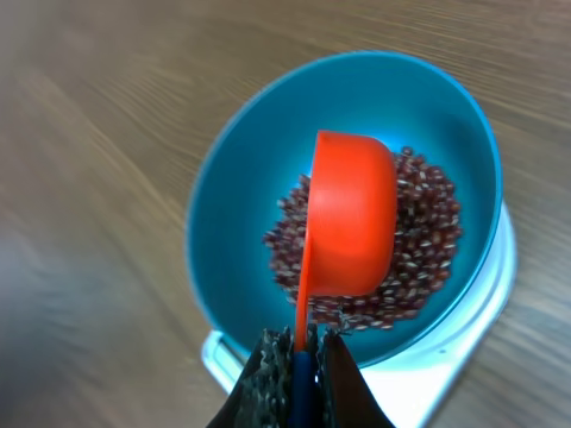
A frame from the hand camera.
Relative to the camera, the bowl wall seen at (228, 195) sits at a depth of 24 centimeters.
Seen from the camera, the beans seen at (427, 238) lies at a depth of 20 centimeters.
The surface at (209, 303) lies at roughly 20 centimeters from the camera.
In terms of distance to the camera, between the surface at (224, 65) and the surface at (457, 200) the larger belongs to the surface at (224, 65).
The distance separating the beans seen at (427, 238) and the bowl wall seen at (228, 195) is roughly 12 centimeters.
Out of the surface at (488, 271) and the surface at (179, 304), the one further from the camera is the surface at (179, 304).
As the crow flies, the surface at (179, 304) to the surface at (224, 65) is 27 centimeters.
